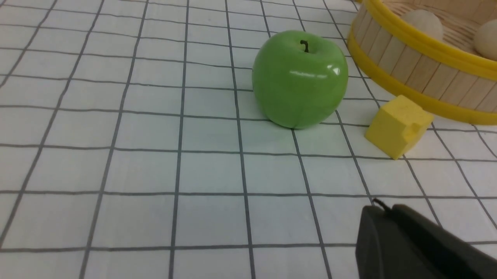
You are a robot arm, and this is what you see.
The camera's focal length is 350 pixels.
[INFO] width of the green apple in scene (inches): 3.0
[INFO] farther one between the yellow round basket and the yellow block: yellow round basket
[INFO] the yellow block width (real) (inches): 1.6
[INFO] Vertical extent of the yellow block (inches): 1.4
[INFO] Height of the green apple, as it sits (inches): 2.7
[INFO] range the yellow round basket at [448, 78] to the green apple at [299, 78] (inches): 6.5
